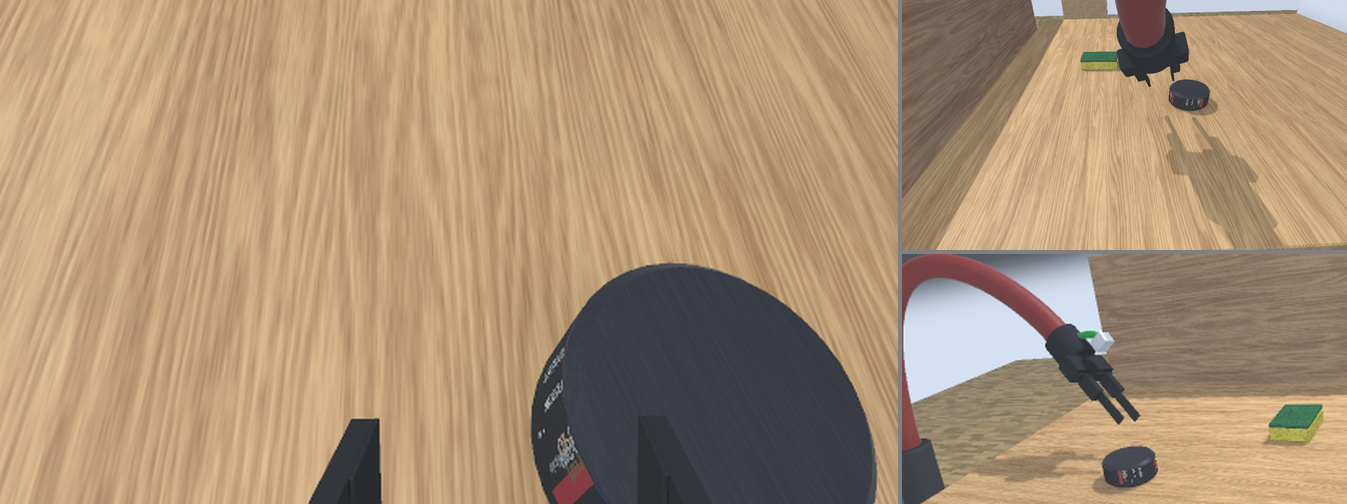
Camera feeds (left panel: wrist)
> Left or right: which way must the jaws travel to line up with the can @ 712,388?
Right.
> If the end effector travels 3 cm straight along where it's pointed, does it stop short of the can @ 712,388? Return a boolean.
True
